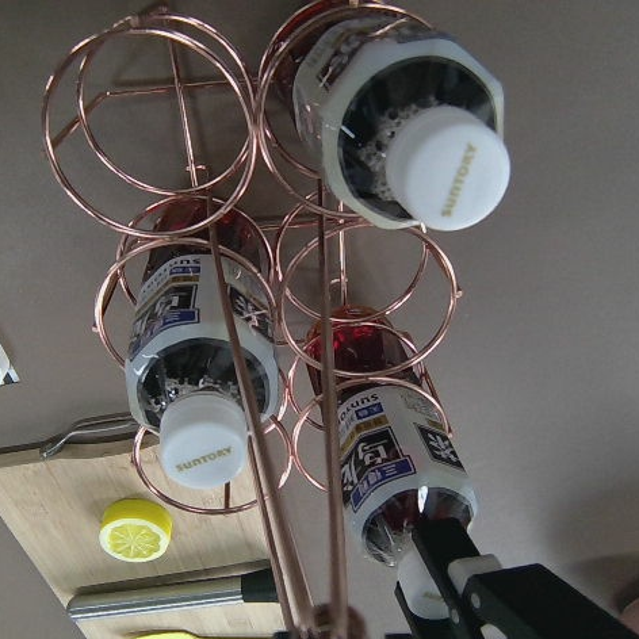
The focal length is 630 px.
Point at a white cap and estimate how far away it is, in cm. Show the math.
Pixel: (448, 161)
Endpoints: (402, 127), (492, 209)
Size in the image = √((492 - 402)² + (209 - 127)²) = 122 px
Physical size ≈ 3.5 cm
Distance = focal length × physical size / size in the image = 630 × 3.5 / 122 = 18.1 cm
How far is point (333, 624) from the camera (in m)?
0.20
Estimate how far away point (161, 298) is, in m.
0.29
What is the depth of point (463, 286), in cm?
43.5
